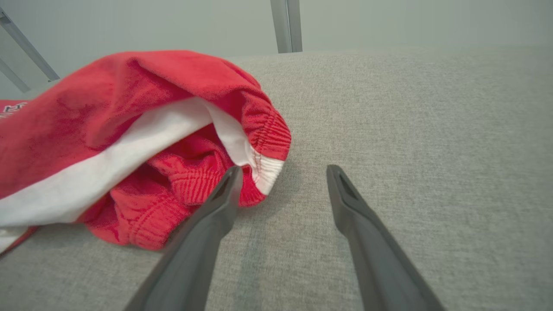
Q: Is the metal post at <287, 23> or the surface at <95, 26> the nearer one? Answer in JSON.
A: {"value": "metal post at <287, 23>"}
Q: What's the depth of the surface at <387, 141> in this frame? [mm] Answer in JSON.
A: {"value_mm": 154}
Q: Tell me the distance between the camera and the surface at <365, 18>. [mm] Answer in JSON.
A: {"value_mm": 510}
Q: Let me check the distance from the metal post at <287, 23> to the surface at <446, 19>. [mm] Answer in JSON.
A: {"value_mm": 373}
